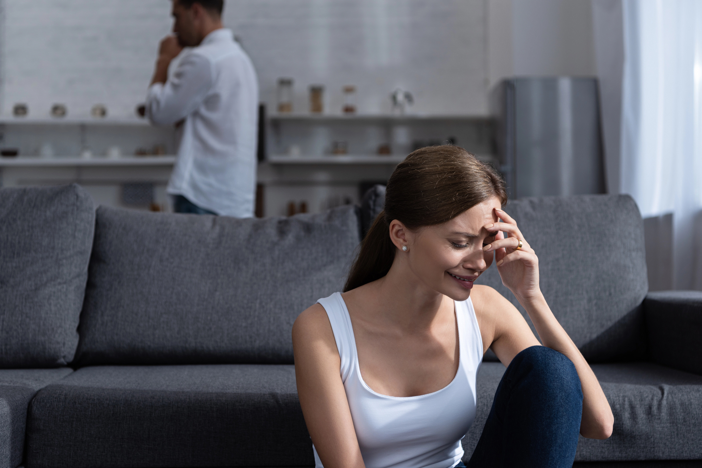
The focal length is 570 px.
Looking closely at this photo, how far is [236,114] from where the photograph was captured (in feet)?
7.91

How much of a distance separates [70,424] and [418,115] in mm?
3750

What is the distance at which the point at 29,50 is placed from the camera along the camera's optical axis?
16.3 ft

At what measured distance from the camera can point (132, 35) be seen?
498 centimetres

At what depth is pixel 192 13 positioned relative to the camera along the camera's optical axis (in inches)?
96.1

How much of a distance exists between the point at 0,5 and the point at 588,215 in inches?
209

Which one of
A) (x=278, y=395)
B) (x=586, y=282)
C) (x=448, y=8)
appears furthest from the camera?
(x=448, y=8)

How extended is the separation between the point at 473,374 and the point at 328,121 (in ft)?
13.4

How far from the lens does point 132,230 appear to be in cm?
178

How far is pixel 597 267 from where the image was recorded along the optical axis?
5.66ft

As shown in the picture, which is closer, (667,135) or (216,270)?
(216,270)

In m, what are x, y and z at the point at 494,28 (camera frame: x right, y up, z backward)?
(1.20, 1.73, -4.80)

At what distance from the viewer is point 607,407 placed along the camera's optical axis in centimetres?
105

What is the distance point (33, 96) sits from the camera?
16.4 ft

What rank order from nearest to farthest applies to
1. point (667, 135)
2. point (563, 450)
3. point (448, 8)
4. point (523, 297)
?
point (563, 450) → point (523, 297) → point (667, 135) → point (448, 8)

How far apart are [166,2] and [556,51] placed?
10.8 ft

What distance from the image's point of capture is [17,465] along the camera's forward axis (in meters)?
1.24

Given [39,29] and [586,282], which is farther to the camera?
[39,29]

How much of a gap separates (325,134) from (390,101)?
0.63 m

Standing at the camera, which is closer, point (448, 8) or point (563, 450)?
point (563, 450)

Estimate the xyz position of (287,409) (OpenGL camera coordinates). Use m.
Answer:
(-0.14, -0.39, -1.28)

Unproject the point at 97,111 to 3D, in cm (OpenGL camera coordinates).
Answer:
(-210, 101, -474)

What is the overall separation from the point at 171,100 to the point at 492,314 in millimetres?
1669
